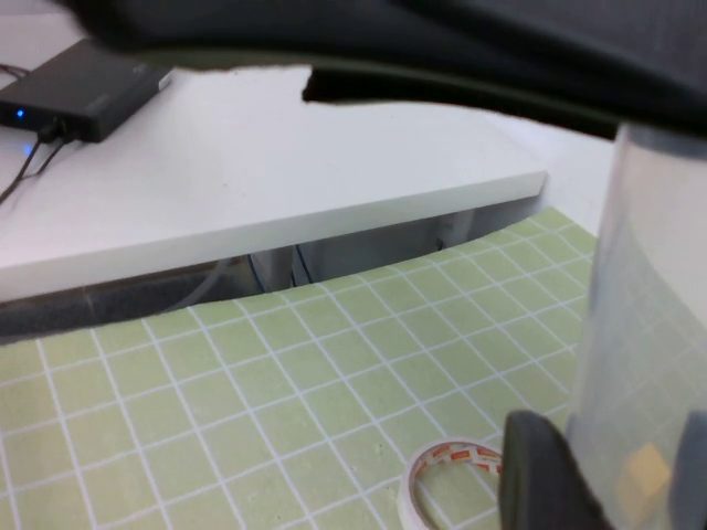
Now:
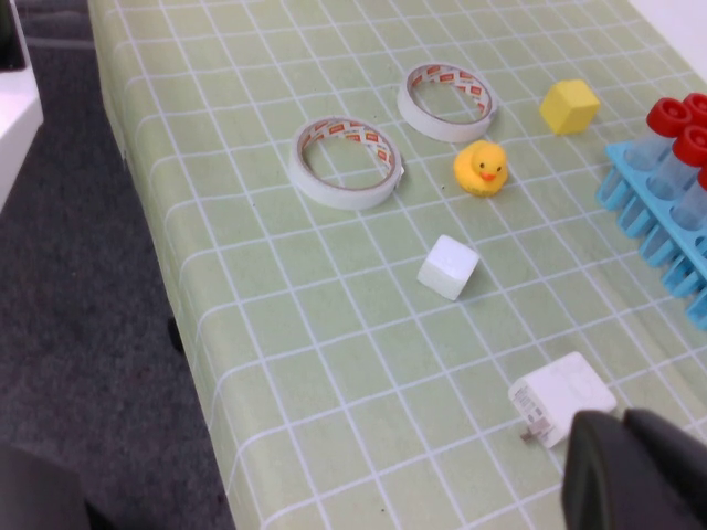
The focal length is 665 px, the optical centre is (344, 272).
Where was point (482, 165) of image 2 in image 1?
out of view
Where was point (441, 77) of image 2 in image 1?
[452, 456]
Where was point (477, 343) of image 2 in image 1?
out of view
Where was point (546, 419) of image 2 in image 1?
out of view
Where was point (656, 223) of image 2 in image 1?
out of view
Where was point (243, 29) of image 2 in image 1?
[175, 429]
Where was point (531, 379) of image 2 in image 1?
out of view
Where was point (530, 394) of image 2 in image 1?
out of view
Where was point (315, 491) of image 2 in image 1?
out of view
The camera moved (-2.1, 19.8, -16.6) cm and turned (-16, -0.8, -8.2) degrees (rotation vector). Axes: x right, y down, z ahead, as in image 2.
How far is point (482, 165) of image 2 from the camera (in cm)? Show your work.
Same point in image 1: out of view, so can't triangulate
Depth by eye ≈ 55.9 cm
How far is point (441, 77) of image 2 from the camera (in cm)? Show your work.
Same point in image 1: (452, 456)
Lens distortion: small
With the camera's turn undone = (452, 456) rotated by (16, 0.8, 8.2) degrees = (444, 280)
Shift in y = 280 − 77 = 203 px
Pixels from centre = 280 − 272 = 8 px
Depth = (focal length × move down − pixels from centre × move ahead) / shift = (665 × 19.8 − 8 × (-16.6)) / 203 = (13167 − (-132.8)) / 203 = 13299.8 / 203 = 65.5 cm
